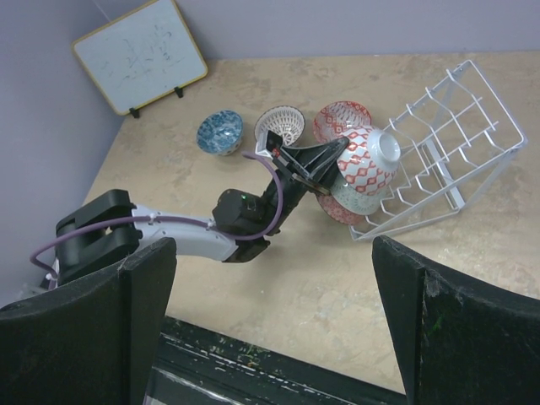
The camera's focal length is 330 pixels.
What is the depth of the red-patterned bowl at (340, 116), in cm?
67.8
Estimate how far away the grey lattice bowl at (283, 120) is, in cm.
74.6
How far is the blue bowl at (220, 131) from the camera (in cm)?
79.5
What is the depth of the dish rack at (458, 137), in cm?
66.3
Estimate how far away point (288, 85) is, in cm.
83.6
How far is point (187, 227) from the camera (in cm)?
48.7
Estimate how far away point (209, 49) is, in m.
0.937
